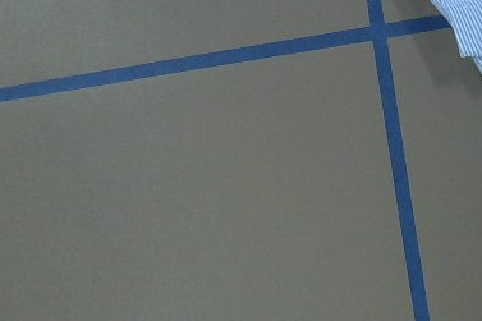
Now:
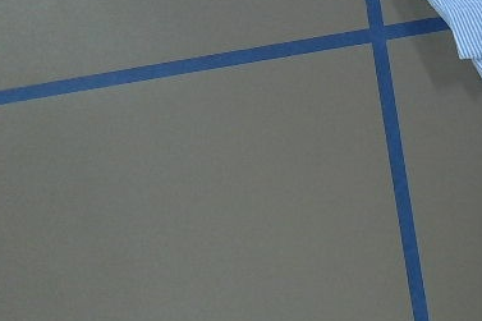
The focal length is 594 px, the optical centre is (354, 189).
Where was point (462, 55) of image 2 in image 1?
moved
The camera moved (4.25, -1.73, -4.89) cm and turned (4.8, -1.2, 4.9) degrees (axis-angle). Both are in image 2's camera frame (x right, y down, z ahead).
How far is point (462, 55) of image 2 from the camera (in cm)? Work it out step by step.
Match in image 1: it moved, so can't triangulate
Depth by eye ≈ 35.8 cm
